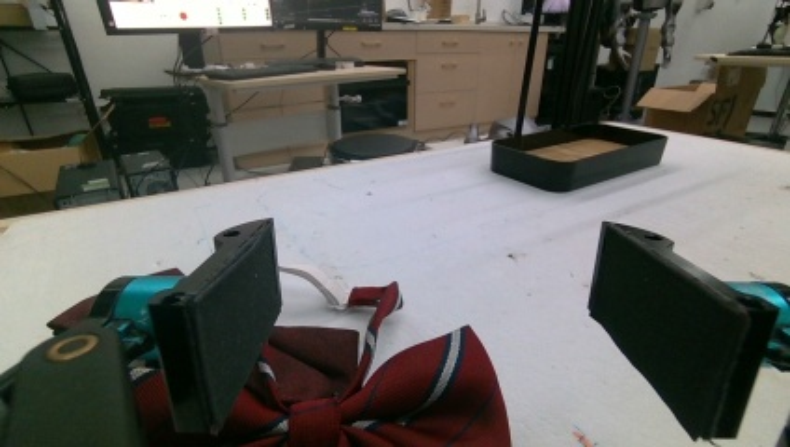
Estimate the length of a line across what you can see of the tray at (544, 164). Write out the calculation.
Actual size ≈ 19.3 cm
Opposite edges: (495, 172), (664, 142)
Apparent size = √((664 − 495)² + (172 − 142)²) = 172 px
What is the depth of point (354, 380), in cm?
16.6
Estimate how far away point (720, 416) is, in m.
0.065
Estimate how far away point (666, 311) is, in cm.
7.6
